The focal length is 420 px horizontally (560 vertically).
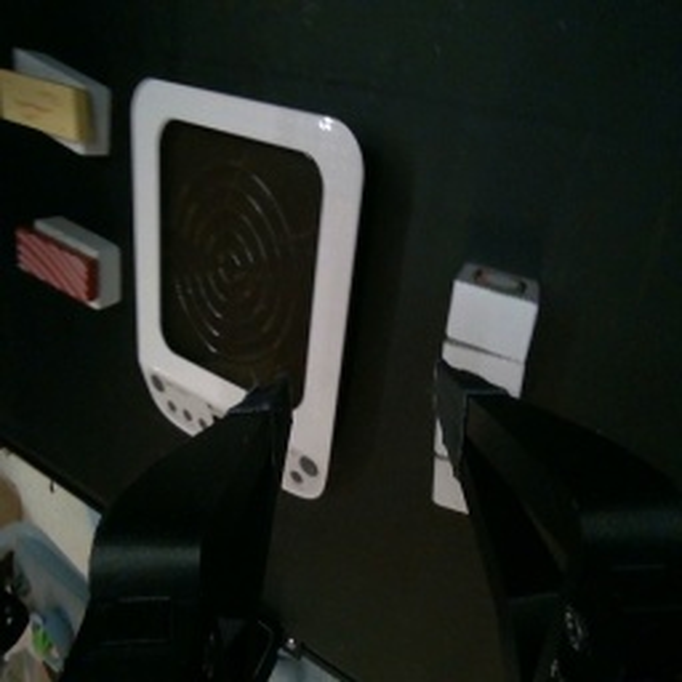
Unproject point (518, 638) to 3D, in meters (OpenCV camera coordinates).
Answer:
(0.042, 0.053, 0.098)

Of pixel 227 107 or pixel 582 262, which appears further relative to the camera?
pixel 227 107

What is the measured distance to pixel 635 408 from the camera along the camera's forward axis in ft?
0.69

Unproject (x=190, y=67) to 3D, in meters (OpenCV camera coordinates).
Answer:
(-0.104, -0.138, 0.282)

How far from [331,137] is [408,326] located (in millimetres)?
93

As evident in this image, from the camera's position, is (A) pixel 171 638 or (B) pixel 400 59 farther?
(B) pixel 400 59

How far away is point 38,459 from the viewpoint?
1.630 ft

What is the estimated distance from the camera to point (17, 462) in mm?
540

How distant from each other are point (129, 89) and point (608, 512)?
1.168 feet

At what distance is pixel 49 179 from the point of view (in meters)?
0.38

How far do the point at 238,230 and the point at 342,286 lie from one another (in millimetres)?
82

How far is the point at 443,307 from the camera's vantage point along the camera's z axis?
24.0cm

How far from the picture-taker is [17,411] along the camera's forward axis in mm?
500

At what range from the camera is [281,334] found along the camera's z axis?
0.911 ft

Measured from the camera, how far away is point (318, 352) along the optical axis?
0.26 m

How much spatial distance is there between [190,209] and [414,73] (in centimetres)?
16.4

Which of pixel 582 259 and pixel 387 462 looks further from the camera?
pixel 387 462

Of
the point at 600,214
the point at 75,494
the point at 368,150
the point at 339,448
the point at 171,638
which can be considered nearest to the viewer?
the point at 171,638

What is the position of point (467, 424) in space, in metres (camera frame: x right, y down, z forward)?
(0.035, 0.018, 0.118)

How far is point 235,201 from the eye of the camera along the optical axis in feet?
0.89

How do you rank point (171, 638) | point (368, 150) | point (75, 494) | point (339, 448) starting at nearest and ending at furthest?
1. point (171, 638)
2. point (368, 150)
3. point (339, 448)
4. point (75, 494)

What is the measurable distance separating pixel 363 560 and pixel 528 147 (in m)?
0.23

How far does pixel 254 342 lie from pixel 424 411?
12.0 centimetres
